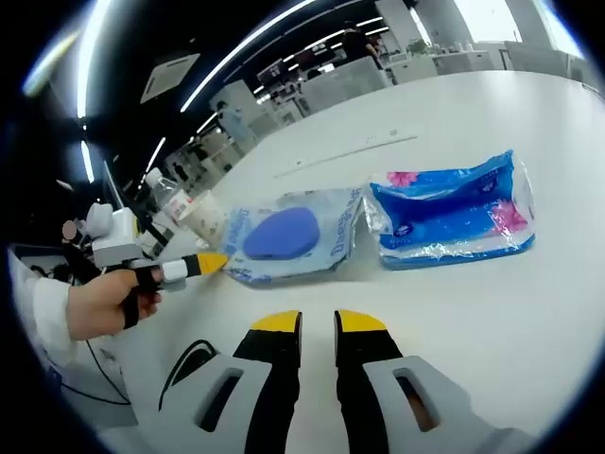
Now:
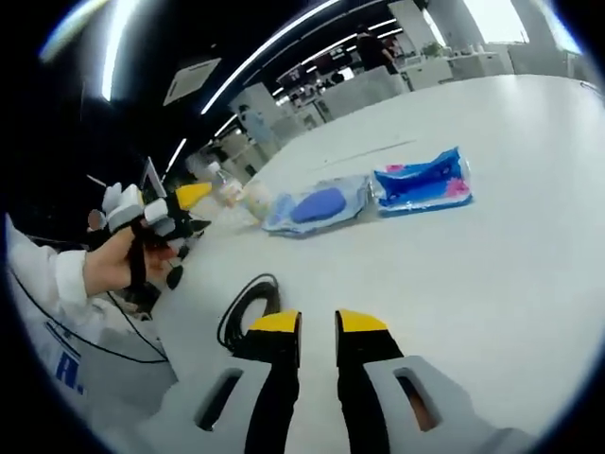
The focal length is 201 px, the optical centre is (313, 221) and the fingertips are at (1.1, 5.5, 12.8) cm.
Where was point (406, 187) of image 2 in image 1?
[425, 213]
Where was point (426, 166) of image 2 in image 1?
[463, 181]
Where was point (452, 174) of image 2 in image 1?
[498, 194]
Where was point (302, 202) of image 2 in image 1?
[260, 226]
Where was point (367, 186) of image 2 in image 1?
[356, 208]
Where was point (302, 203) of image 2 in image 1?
[259, 228]
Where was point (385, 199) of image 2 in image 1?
[390, 234]
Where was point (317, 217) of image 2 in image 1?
[275, 256]
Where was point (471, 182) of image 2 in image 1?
[532, 210]
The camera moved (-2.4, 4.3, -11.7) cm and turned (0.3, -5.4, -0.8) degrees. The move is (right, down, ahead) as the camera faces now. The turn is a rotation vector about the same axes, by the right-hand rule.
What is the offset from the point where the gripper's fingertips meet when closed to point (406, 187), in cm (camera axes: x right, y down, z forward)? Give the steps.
In image 1: (425, 213)
Lens distortion: large, but it mostly cancels out here
With the camera's turn undone = (425, 213) rotated by (-0.3, 5.4, 0.8) degrees = (451, 215)
Shift in x = 451 - 406 = 45 px
Pixels from centre = 451 - 313 = 138 px
Depth = (focal length · move right - pixels from centre · move ahead) / shift = (201 · (-2.4) - 138 · (-11.7)) / 45 = (-482.4 - (-1614.6)) / 45 = 1132.2 / 45 = 25.2 cm
Right of the camera ≈ 12.9 cm
Down from the camera ≈ -4.7 cm
From the fingertips = (right, down, depth) - fingertips = (12.9, -4.7, 25.2) - (1.1, 5.5, 12.8) = (11.8, -10.2, 12.4) cm
Between the fingers? no
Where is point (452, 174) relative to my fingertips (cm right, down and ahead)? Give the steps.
In image 1: (498, 194)
Lens distortion: too large to triangulate
Depth by eye ≈ 21.0 cm
Right of the camera ≈ 18.1 cm
Down from the camera ≈ -6.1 cm
From the fingertips = (right, down, depth) - fingertips = (18.1, -6.1, 21.0) - (1.1, 5.5, 12.8) = (17.0, -11.6, 8.2) cm
Between the fingers? no
